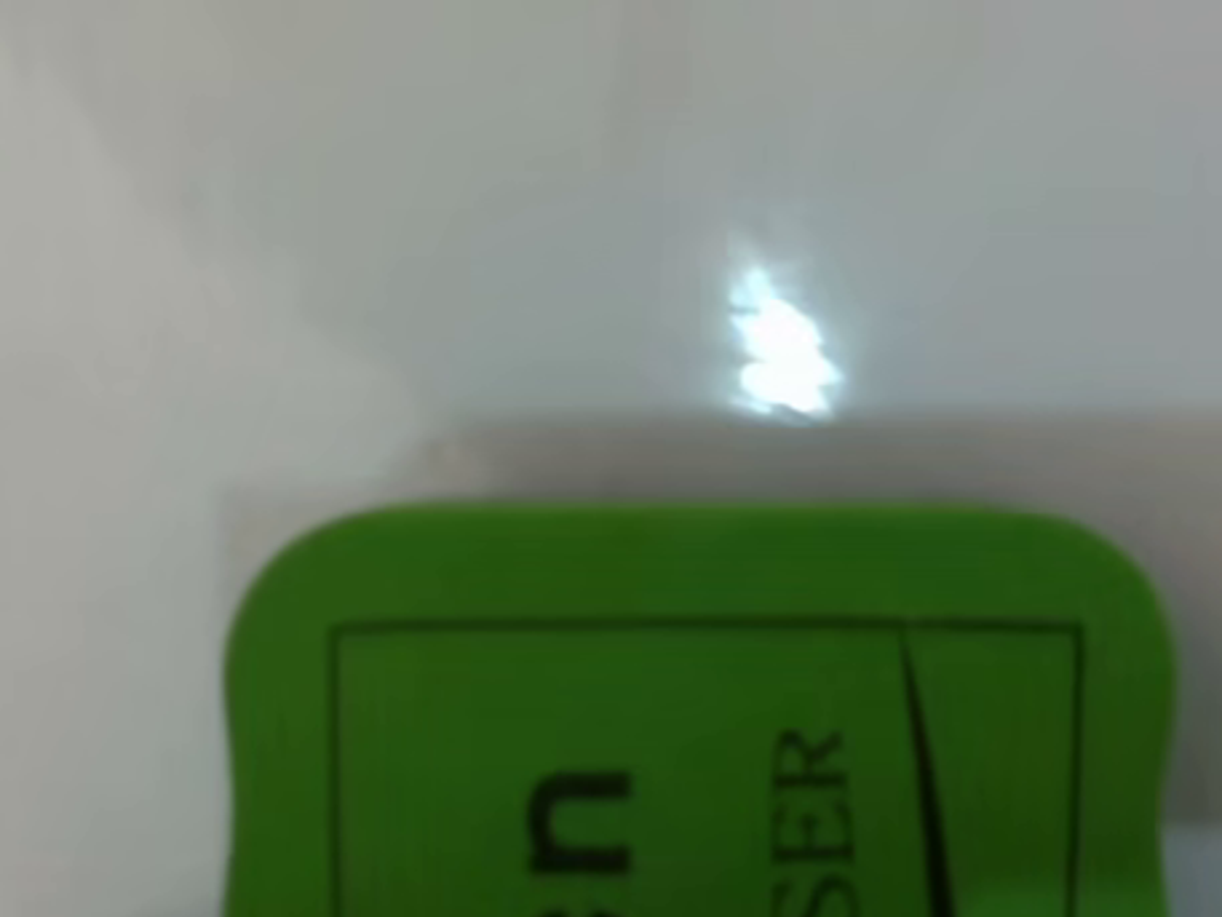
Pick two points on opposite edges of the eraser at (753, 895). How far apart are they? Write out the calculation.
True size ≈ 5.5 cm
Endpoints: (228, 892), (1162, 899)
Size in the image = √((1162 - 228)² + (899 - 892)²) = 934 px
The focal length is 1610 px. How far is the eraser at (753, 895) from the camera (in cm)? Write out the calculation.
Depth = focal length · true size / size in the image = 1610 · 5.5 / 934 = 9.5 cm
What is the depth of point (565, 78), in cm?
11.0
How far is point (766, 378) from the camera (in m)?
0.112
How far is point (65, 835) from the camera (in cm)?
12.1
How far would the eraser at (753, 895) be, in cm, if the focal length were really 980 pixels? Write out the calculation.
Depth = focal length · true size / size in the image = 980 · 5.5 / 934 = 5.8 cm
